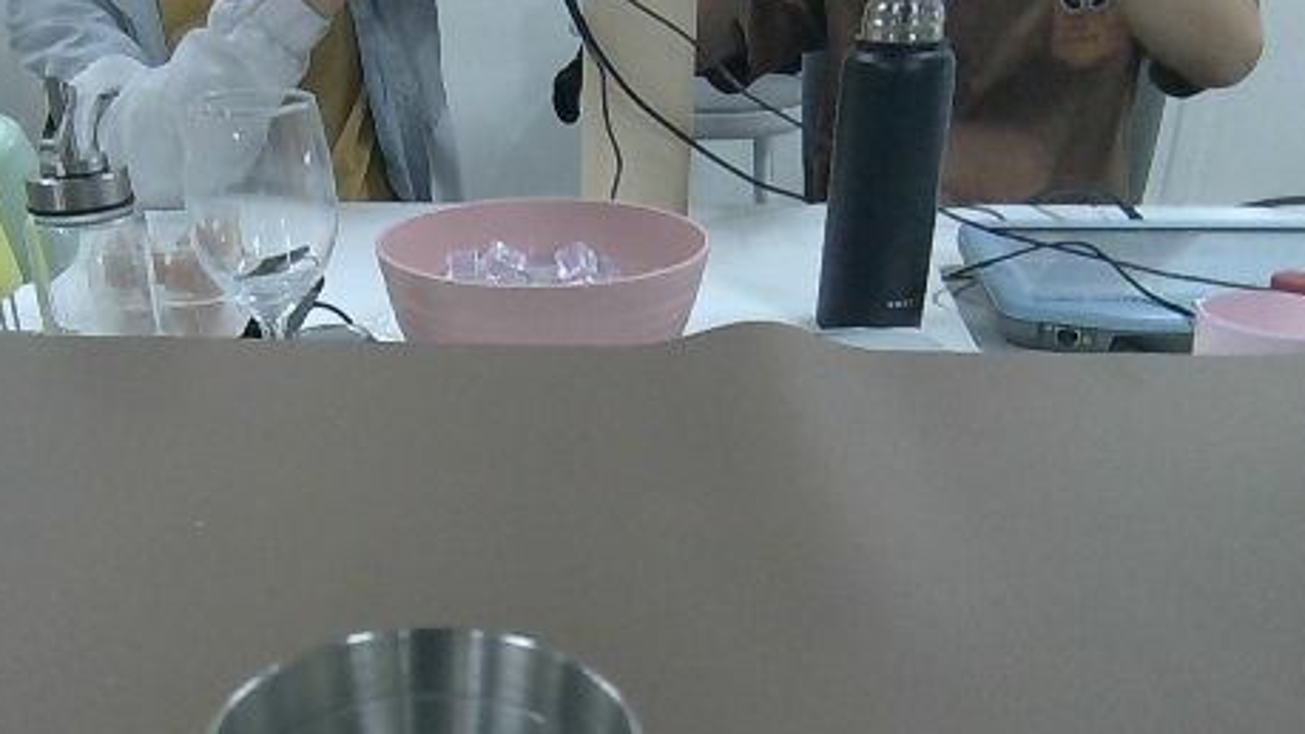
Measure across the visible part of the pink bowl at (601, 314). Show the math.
Actual span ≈ 17.6 cm
Edges: (382, 271), (700, 271)
Span in the image = 700 - 382 = 318 px
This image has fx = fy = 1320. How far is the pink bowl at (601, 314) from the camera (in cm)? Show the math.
Depth = focal length * actual span / span in the image = 1320 * 17.6 / 318 = 73.1 cm
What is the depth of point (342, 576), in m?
0.41
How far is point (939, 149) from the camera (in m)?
0.84
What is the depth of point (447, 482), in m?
0.47
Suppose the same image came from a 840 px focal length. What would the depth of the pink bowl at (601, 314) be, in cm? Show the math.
Depth = focal length * actual span / span in the image = 840 * 17.6 / 318 = 46.5 cm
